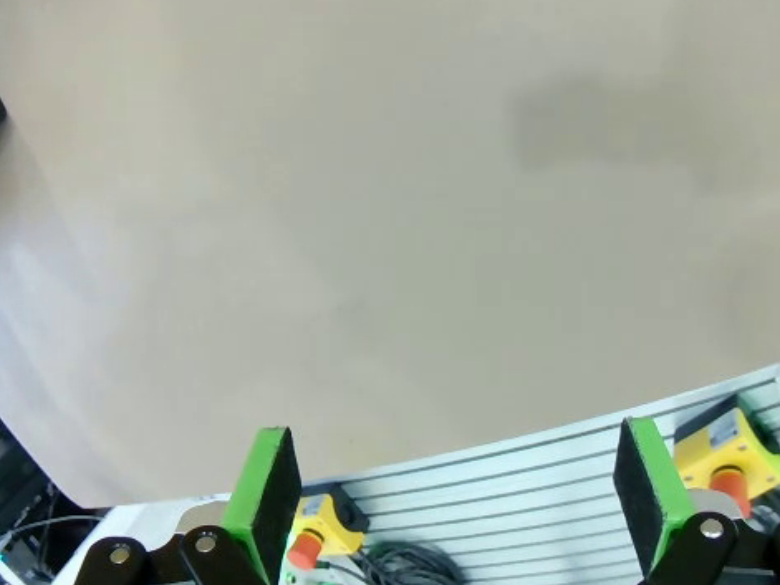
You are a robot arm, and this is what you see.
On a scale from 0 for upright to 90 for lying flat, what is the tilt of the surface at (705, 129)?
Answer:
90°
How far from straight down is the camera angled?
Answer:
38°
